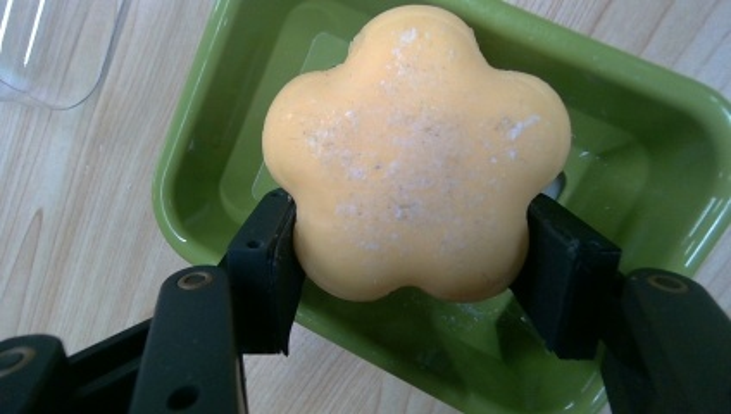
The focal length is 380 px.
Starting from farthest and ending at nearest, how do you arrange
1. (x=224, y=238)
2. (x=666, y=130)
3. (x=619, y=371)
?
(x=224, y=238), (x=666, y=130), (x=619, y=371)

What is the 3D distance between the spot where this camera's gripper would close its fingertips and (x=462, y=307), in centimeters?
3.4

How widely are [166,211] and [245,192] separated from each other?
25 mm

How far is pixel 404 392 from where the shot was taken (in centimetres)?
13.3

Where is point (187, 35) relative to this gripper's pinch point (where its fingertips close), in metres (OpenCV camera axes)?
(-0.073, -0.063, 0.021)

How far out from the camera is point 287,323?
72 mm

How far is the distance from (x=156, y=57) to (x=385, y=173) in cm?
11.8

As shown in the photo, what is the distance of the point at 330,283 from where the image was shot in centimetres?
7.0

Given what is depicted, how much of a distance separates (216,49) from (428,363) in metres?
0.094

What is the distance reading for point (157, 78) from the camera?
136mm

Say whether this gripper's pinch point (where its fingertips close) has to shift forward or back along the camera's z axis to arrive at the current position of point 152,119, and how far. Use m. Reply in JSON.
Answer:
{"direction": "forward", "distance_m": 0.026}

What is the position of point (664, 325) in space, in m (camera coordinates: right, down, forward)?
(0.042, 0.017, 0.053)

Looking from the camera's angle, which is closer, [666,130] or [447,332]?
[666,130]

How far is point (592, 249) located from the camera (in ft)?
0.201

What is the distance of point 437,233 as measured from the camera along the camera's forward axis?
0.065 m

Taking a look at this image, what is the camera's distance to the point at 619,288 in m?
0.066

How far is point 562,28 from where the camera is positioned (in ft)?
0.264

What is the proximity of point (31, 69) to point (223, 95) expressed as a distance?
103 millimetres

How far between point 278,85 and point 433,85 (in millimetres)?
65

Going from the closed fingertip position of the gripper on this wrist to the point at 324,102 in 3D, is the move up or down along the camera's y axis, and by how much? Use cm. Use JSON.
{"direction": "up", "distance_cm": 2.0}

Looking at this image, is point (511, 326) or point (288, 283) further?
point (511, 326)

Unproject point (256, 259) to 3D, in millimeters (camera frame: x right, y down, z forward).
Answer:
(-19, 9, 64)

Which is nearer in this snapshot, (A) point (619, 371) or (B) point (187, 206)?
(A) point (619, 371)

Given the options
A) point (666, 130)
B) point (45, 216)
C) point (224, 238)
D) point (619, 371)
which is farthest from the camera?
point (45, 216)

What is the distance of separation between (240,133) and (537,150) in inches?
3.32

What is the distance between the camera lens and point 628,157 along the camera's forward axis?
98mm

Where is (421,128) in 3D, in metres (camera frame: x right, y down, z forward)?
(0.009, -0.013, 0.062)
